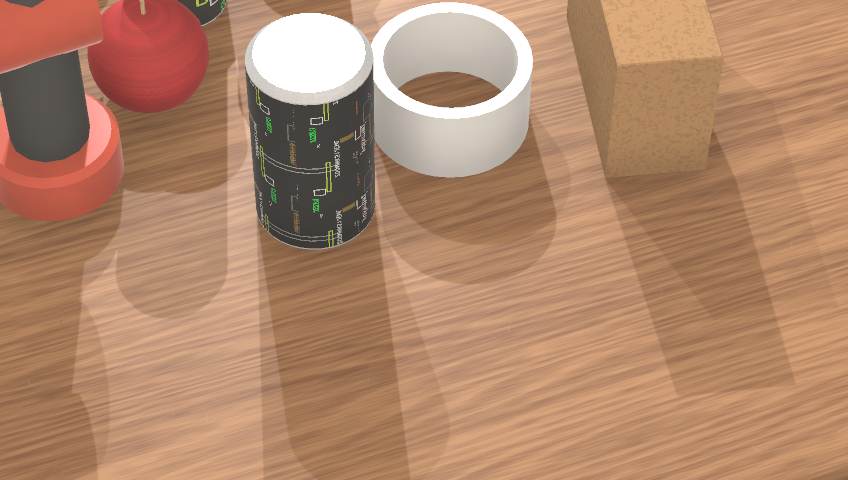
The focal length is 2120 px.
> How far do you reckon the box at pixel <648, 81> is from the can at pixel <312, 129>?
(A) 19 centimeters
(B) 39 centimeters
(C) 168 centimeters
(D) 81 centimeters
(A) 19 centimeters
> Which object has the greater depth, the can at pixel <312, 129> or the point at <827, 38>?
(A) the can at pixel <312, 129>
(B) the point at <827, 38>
(B) the point at <827, 38>
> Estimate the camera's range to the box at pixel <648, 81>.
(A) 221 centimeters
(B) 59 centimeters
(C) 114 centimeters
(C) 114 centimeters
